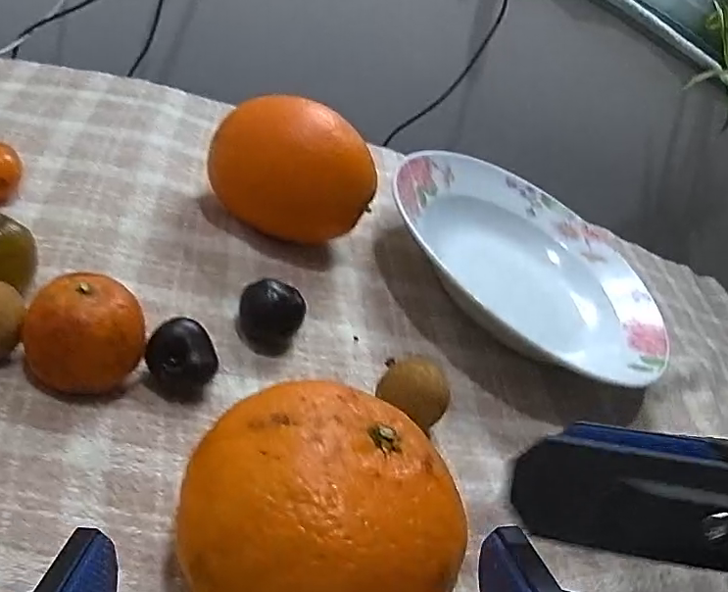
From the look of it, pixel [703, 193] is 68.3 centimetres from the camera.
Pixel [393, 271] and pixel [584, 249] sit about 14.7 centimetres from each other.
Measured from the camera, the closer of pixel [232, 475] and pixel [152, 128] is pixel [232, 475].
The distance between the lens and pixel [335, 560] is 10.9 centimetres.
The camera is separated from pixel [393, 271] by 30.2 centimetres.
From where the picture was taken, pixel [419, 39] is about 52.1 centimetres away.
